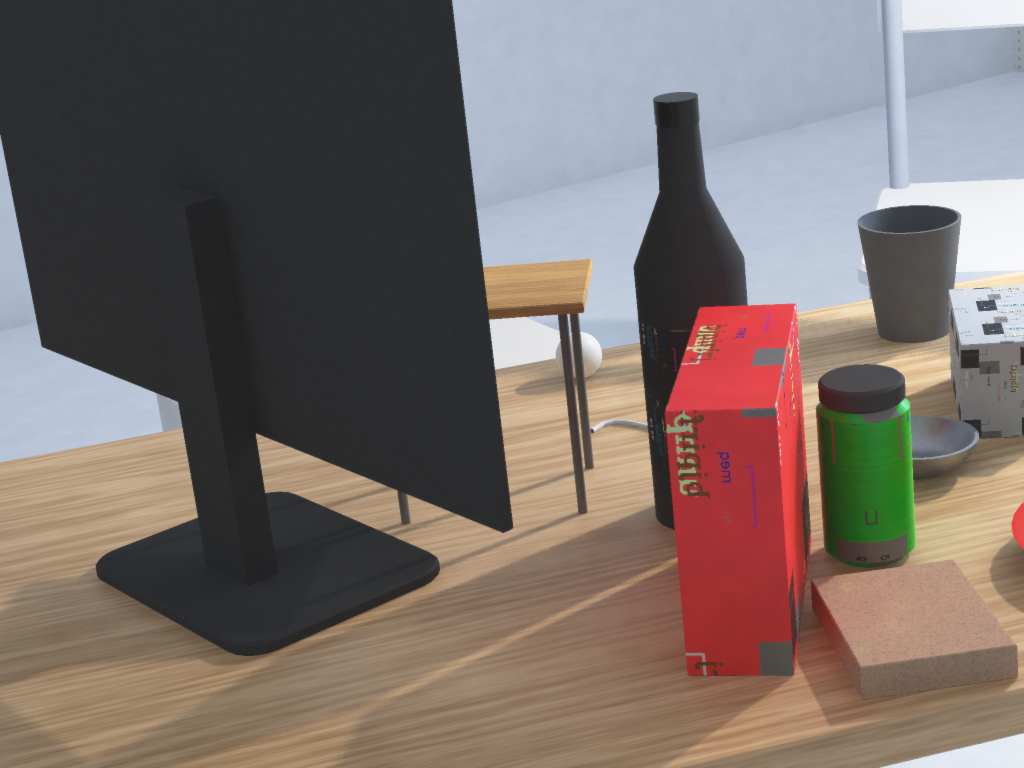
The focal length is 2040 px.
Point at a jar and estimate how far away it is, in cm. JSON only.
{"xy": [865, 465], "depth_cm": 131.5}
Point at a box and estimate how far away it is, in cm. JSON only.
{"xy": [740, 490], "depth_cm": 118.3}
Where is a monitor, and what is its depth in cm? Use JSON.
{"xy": [264, 278], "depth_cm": 130.9}
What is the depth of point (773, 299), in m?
4.012
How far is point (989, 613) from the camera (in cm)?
122.1
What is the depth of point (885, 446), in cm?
131.2
